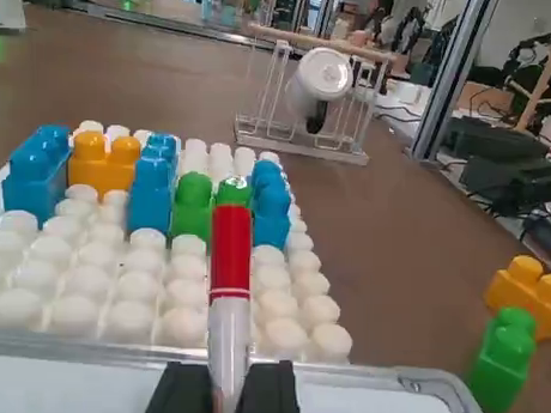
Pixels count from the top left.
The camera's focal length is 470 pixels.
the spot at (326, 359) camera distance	0.279 metres
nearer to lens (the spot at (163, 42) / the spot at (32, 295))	the spot at (32, 295)
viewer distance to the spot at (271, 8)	2.827 metres
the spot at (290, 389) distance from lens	0.122 metres
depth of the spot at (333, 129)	0.948 metres
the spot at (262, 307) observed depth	0.306 metres
